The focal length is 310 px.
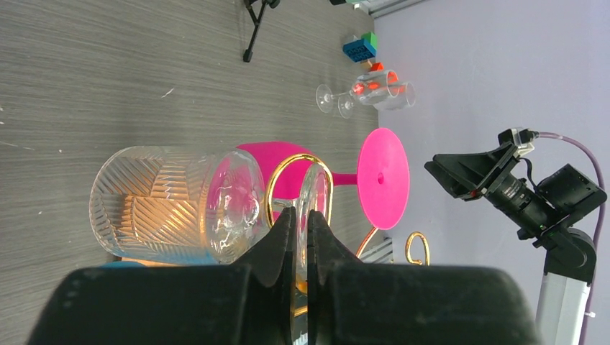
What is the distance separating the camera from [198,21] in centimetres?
50.1

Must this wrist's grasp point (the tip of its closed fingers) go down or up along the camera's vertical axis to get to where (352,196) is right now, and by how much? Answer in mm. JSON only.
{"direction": "down", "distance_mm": 44}

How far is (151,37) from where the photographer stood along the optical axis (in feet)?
1.456

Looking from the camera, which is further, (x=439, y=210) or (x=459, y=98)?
(x=439, y=210)

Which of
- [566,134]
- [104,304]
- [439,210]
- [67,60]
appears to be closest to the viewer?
[104,304]

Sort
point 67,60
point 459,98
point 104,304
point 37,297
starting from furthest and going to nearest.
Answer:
point 459,98, point 67,60, point 37,297, point 104,304

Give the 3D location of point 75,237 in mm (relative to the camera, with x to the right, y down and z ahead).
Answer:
(-275, 77, 369)

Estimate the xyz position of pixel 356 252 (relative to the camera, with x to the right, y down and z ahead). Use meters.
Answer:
(0.141, 0.217, 0.853)

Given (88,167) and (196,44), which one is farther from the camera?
(196,44)

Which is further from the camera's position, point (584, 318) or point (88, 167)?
point (584, 318)

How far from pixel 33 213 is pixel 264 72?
42.4 cm

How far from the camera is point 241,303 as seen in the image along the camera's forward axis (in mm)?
35

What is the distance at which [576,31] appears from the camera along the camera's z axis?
0.692m

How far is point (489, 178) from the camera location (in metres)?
0.491

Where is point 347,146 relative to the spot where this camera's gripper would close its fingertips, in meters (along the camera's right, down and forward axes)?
(0.116, -0.089, 0.684)

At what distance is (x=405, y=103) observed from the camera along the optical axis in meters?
0.711

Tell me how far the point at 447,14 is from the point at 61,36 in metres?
0.889

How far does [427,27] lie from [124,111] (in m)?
0.836

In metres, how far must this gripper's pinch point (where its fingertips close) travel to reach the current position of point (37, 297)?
0.371

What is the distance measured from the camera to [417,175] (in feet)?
3.077

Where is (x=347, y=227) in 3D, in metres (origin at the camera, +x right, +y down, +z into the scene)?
(0.111, 0.143, 0.822)

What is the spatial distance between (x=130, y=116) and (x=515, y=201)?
1.932ft

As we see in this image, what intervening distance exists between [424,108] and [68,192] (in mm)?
864

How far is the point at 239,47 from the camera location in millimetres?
565

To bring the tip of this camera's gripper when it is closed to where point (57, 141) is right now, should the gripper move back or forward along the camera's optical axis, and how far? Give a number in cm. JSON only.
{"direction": "forward", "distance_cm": 20.9}

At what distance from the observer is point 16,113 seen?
0.332 m

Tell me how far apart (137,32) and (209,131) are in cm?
17.1
